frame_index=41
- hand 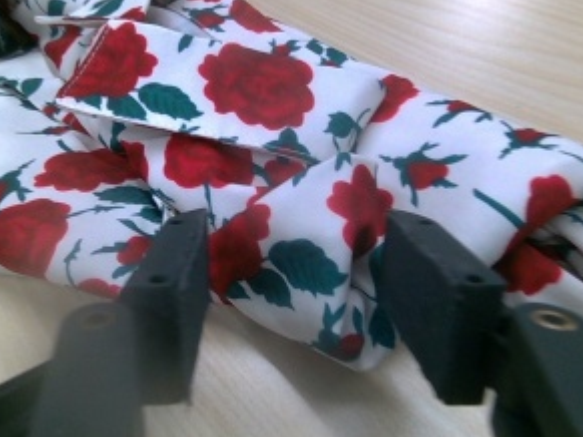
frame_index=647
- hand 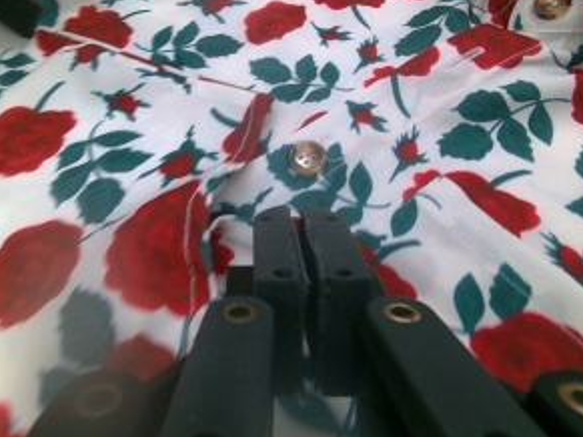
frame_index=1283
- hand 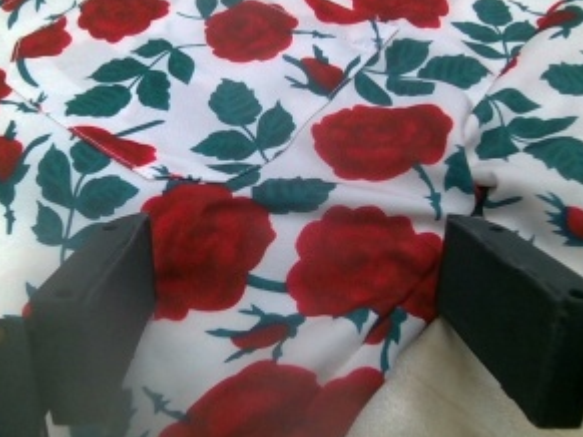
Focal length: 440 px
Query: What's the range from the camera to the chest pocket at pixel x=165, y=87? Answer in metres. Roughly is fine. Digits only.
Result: 0.14
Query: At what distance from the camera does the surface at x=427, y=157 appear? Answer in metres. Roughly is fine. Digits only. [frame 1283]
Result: 0.11
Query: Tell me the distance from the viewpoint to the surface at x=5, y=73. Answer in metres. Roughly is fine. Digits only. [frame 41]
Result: 0.19
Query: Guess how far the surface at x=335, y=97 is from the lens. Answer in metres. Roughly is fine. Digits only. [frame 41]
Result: 0.14
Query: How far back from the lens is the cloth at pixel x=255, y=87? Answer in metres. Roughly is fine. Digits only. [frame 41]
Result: 0.14
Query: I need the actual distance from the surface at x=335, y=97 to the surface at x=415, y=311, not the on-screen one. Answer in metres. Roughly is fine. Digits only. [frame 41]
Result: 0.08
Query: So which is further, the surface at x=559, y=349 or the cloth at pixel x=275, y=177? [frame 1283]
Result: cloth at pixel x=275, y=177
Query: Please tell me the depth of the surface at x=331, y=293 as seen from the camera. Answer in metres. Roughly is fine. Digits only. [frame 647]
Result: 0.08
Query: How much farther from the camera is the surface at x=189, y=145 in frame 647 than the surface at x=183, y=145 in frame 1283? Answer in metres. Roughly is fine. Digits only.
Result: 0.03
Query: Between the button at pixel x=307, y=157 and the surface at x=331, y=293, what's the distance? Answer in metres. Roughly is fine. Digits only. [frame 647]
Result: 0.08
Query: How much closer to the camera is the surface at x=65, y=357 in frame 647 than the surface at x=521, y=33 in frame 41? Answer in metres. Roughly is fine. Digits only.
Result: 0.11
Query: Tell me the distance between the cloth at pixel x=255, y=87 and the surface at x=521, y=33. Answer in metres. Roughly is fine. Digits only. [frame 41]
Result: 0.16
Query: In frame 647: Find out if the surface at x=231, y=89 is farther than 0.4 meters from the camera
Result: no
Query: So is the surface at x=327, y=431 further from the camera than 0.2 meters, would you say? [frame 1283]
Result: no
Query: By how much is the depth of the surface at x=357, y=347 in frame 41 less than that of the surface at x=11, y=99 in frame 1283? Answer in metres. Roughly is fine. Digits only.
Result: 0.04
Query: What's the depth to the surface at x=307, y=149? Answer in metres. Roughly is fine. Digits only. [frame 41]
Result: 0.13
